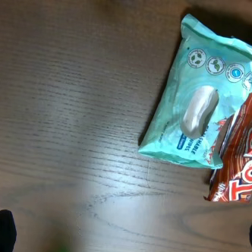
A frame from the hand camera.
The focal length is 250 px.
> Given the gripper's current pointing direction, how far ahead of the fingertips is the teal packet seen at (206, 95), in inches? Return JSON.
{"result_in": 4.4}
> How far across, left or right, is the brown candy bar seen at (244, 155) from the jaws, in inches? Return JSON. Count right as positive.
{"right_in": 4.0}
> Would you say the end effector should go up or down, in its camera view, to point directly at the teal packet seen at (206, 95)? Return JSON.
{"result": "up"}
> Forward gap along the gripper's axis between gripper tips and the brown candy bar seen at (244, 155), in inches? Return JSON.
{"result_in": 4.8}
